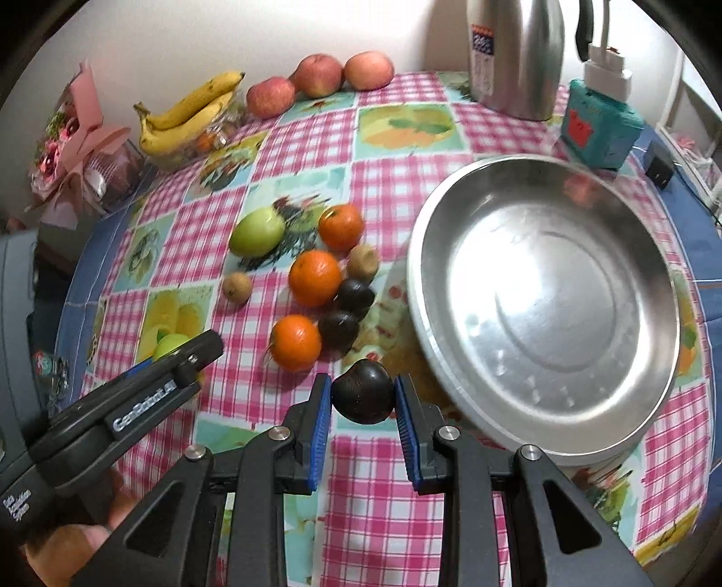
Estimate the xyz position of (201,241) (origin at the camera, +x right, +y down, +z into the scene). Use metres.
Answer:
(-0.179, -0.078, 0.271)

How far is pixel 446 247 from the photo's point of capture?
18.8 centimetres

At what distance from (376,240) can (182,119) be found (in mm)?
428

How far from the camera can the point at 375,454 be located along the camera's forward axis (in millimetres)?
161

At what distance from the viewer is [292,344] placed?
0.17 meters

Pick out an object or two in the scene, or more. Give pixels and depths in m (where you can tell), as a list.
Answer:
- pink bouquet (75, 153)
- dark plum (362, 390): 0.108 m
- steel plate (546, 307): 0.168 m
- steel kettle (515, 54)
- teal box (600, 123)

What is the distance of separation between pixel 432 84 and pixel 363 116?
141mm

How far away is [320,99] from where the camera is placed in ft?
1.12

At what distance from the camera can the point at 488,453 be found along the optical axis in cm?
7.0

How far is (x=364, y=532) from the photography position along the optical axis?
5.39 inches

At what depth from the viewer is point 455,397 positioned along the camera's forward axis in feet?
0.44

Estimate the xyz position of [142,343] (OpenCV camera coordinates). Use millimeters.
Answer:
(-248, 38, 242)

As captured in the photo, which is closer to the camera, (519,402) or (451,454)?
(451,454)

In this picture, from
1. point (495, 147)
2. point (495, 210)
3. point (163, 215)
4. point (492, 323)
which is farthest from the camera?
point (163, 215)

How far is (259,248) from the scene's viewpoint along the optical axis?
218 millimetres

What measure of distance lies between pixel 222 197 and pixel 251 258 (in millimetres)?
121

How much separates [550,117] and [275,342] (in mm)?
421

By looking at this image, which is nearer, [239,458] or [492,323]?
[239,458]
